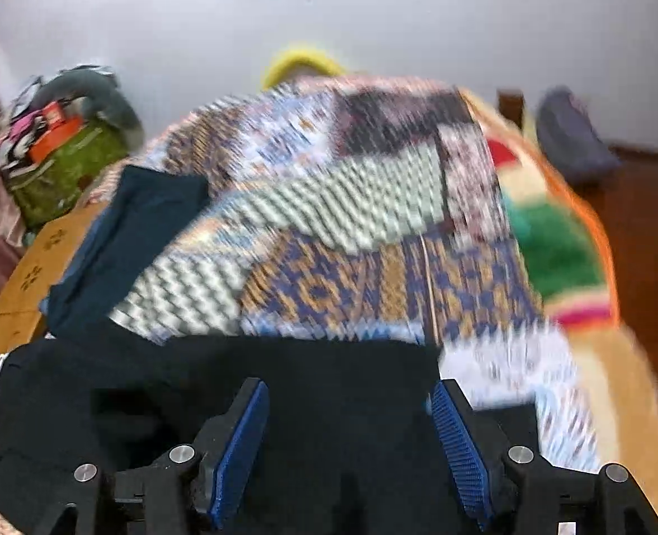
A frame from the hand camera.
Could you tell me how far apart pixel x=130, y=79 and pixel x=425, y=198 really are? That's roughly 163.2 centimetres.
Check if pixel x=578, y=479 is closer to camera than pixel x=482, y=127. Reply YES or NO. YES
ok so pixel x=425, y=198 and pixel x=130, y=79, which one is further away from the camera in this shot Looks like pixel x=130, y=79.
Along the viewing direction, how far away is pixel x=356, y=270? Somewhere near 38.0 centimetres.
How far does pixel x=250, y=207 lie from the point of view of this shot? Approximately 41.6 centimetres.
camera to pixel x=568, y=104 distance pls Around 107.8 centimetres.
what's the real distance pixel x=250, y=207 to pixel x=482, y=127 About 35.7 centimetres apart.
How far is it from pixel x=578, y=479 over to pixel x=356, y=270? Approximately 32.9 centimetres.
